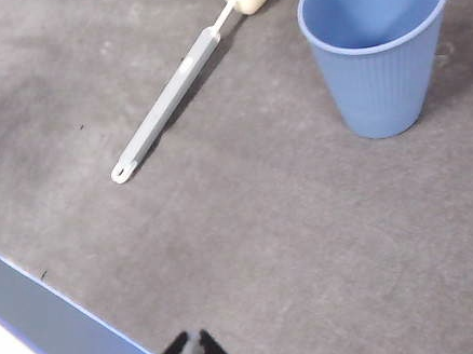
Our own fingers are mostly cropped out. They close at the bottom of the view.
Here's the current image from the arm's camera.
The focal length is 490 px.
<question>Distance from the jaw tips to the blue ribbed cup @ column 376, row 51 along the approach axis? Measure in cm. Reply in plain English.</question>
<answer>For the fingertips to be even with the blue ribbed cup @ column 376, row 51, the arm must advance 17.3 centimetres.</answer>
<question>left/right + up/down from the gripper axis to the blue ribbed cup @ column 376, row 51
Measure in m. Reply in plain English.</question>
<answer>In the tool frame, pointing the fingers straight at the blue ribbed cup @ column 376, row 51 calls for a shift of 0.100 metres to the right and 0.077 metres up.</answer>
